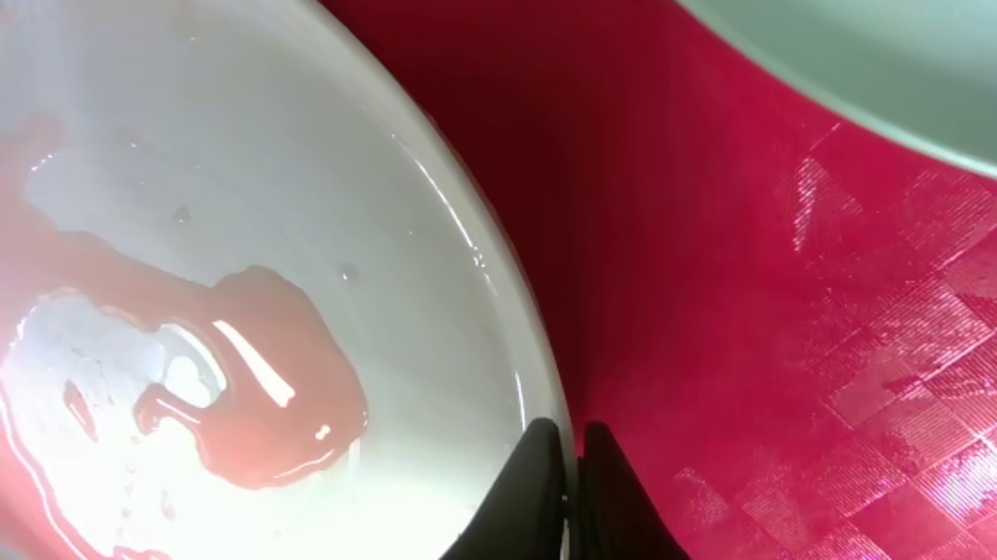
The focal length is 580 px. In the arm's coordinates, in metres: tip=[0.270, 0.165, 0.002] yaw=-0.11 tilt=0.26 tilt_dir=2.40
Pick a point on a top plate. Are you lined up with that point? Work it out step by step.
Top plate: pixel (953, 24)
Spot straight below the gripper: (579, 413)
Gap right in the picture ≈ 0.048 m
Gap up in the picture ≈ 0.066 m
Picture right, in the arm's axes = (cos(yaw), sin(yaw)) = (cos(-0.11), sin(-0.11)) = (0.994, -0.110)
Picture up, in the arm's axes = (-sin(yaw), cos(yaw)) = (0.110, 0.994)
Move = gap right × picture right + gap up × picture up = 0.048 × (0.994, -0.110) + 0.066 × (0.110, 0.994) = (0.055, 0.060) m
Target = tip + move = (0.270, 0.165) + (0.055, 0.060) = (0.325, 0.225) m
Length of the move = √(0.055² + 0.060²) = 0.081 m
Lined up (within 0.02 m)? 0.081 ≥ 0.02, so no
